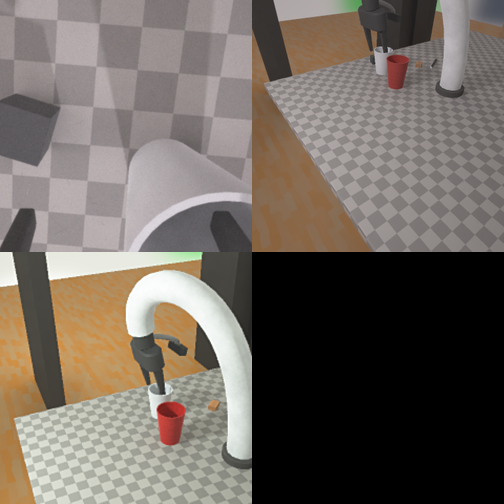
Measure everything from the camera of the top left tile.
Relative to my fingertips, how far to the side is the cube at column 22, row 128, in centimeters? Format: JSON Count left as positive.
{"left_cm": 5.2}

Before grasping the cup at column 188, row 232, what lateral and vertical alignment move is needed, in centimeters? Format: JSON Count left and down as positive.
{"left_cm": -4.0, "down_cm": 3.4}

In image space from the wrist cam, does the gripper go up or down toward the cube at column 22, row 128? Format: JSON
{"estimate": "up"}

What is the forward (approach-axis) distance from the jaw tips to the cup at column 188, row 232, in centimeters? Format: JSON
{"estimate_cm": 2.1}

